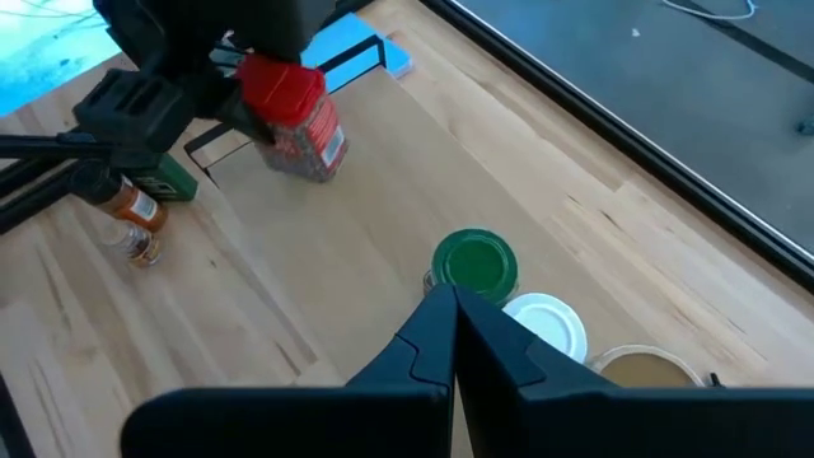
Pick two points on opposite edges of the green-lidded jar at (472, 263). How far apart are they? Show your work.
Actual size ≈ 4.4 cm
Edge pixels: (433, 256), (516, 272)
Size in pixels = √((516 - 433)² + (272 - 256)²) = 85 px
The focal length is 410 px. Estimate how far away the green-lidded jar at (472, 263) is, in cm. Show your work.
Depth = focal length · actual size / size in pixels = 410 · 4.4 / 85 = 21.2 cm
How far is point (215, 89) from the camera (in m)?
0.233
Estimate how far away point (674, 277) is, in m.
0.464
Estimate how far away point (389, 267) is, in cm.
32.8
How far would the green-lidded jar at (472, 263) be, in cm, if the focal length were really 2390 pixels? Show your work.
Depth = focal length · actual size / size in pixels = 2390 · 4.4 / 85 = 123.7 cm
